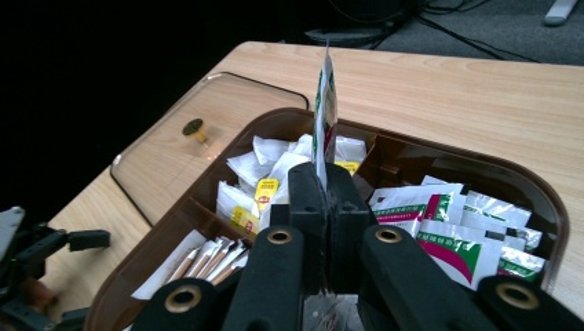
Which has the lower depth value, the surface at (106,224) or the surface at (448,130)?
That's the surface at (448,130).
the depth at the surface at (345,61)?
Estimated at 42.4 centimetres.
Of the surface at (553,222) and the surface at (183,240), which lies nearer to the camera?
It's the surface at (553,222).
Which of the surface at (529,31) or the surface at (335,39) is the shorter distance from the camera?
The surface at (529,31) is nearer the lens.
